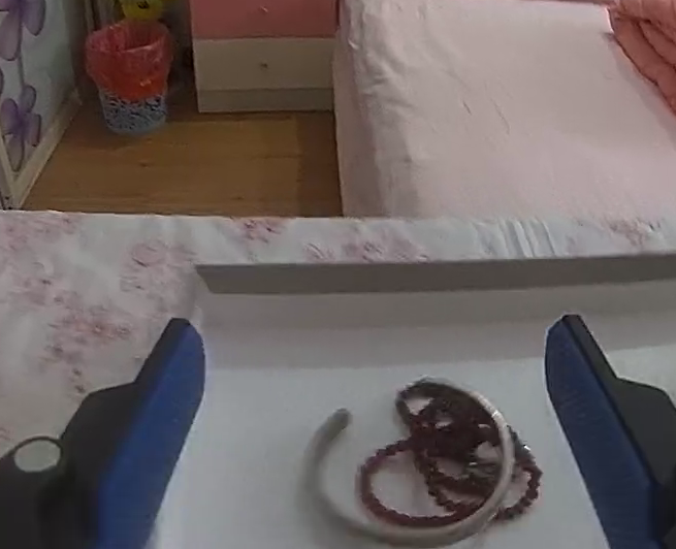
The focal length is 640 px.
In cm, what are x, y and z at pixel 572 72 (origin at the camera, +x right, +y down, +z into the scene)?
(48.0, -40.4, 118.7)

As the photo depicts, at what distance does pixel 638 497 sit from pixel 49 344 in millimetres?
245

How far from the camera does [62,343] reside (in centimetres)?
25.6

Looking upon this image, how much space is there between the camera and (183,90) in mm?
1966

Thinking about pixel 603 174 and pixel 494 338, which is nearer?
pixel 494 338

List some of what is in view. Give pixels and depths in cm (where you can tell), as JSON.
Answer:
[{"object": "pink bed", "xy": [586, 120], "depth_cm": 104.8}, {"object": "nightstand", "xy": [266, 37], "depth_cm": 174.6}, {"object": "silver cuff bangle", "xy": [366, 527]}, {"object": "dark red bead bracelet", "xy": [452, 455]}, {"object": "white tray", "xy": [514, 277], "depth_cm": 25.7}]

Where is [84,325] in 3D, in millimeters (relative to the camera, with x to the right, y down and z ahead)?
(-111, 25, 264)

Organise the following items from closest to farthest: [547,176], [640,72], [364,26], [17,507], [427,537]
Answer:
[17,507] < [427,537] < [547,176] < [640,72] < [364,26]

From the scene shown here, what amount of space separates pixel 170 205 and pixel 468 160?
0.874 metres

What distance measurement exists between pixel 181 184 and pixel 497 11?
926 mm

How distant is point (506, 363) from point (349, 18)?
145.1 cm

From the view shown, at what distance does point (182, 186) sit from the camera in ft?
5.339

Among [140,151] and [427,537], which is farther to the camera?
[140,151]

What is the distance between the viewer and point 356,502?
0.206m

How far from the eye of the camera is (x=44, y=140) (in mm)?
1689

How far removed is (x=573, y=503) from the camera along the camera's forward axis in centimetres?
20.2

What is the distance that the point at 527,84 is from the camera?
1.139 m

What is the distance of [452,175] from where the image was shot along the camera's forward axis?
92.1 centimetres
